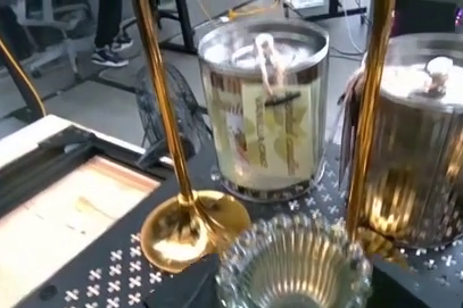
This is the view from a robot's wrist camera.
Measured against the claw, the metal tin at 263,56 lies left.
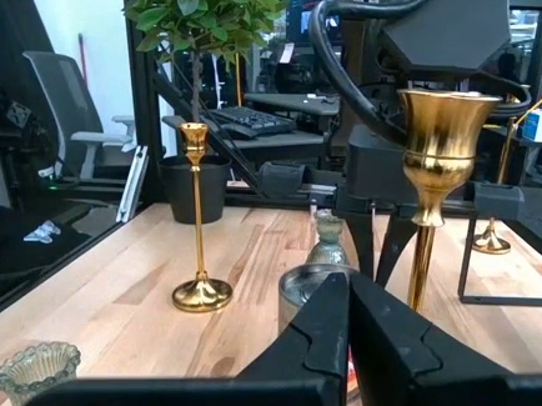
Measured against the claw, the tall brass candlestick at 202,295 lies left.
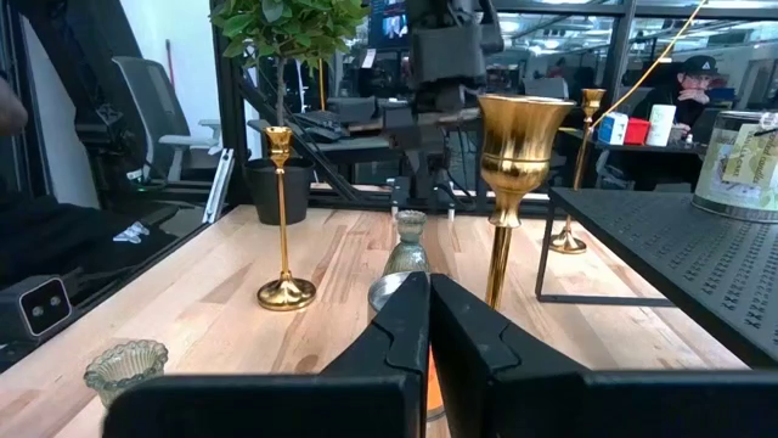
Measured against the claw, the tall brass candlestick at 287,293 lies left.
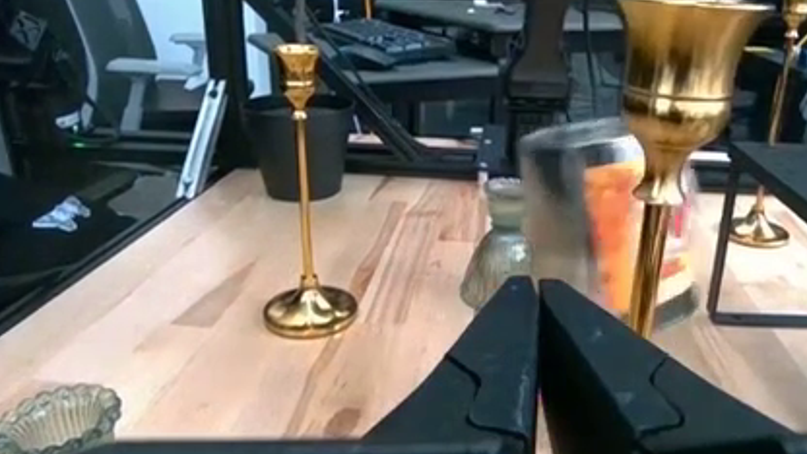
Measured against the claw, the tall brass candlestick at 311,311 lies left.
